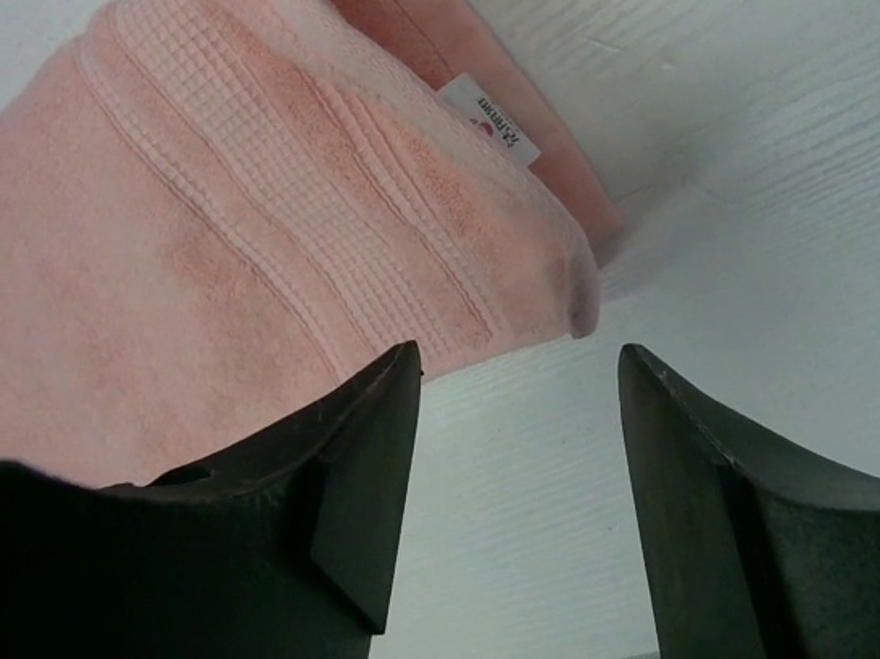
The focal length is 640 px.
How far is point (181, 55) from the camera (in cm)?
20.4
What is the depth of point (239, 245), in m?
0.23
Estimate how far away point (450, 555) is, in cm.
26.9
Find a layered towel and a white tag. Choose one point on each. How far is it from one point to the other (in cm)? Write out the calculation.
Layered towel: at (247, 203), depth ≈ 22.1 cm
White tag: at (463, 94), depth ≈ 18.8 cm
Gap in the image plane ≈ 8.4 cm
Depth gap = 22.1 - 18.8 = 3.3 cm
Distance = √(gap in the image plane² + depth gap²) = √(8.4² + 3.3²) = 9.0 cm
